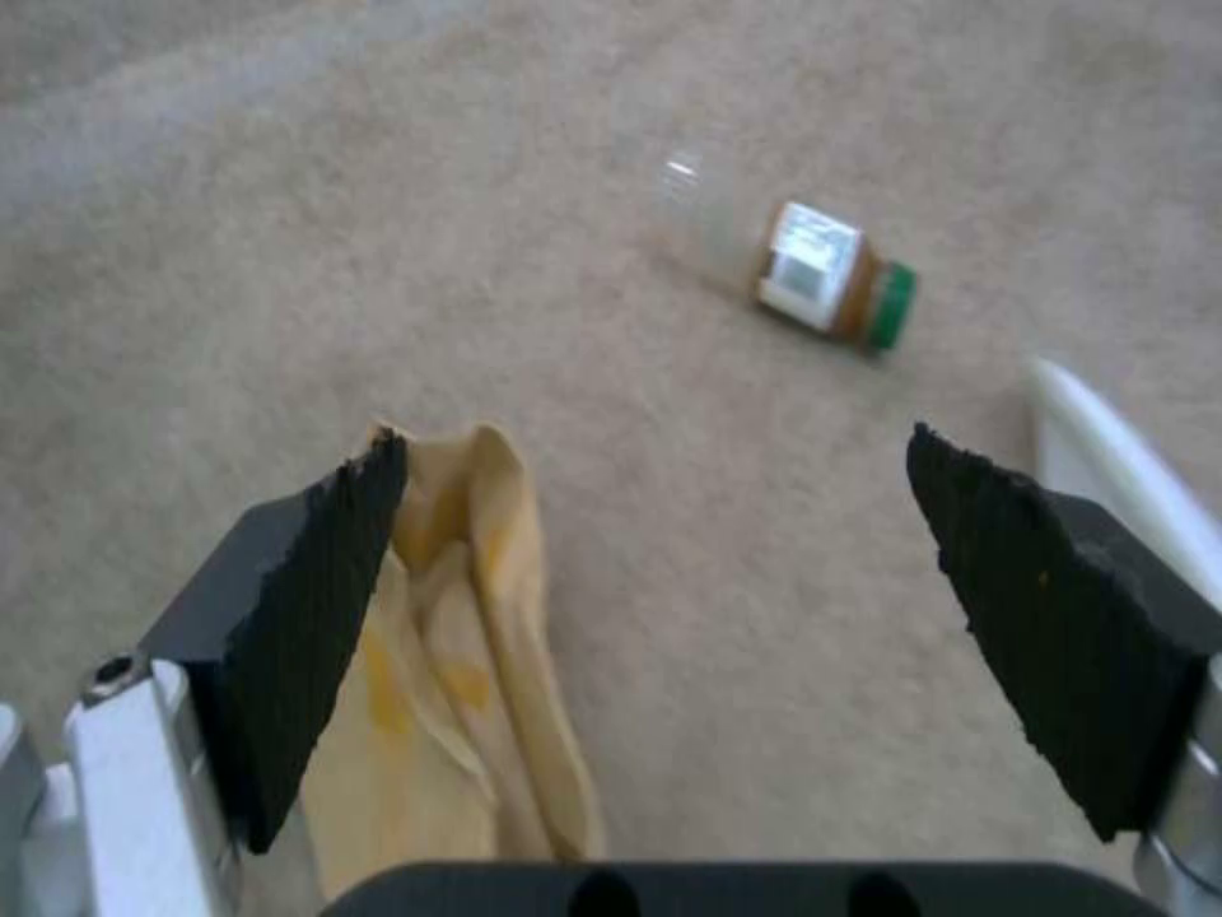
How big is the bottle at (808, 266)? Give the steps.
True size ≈ 18.7 cm
Edges: (661, 200), (906, 310)
Apparent size = sqrt((906 - 661)^2 + (310 - 200)^2) = 269 px
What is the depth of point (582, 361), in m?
0.38
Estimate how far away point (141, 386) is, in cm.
34.8
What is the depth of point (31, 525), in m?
0.30
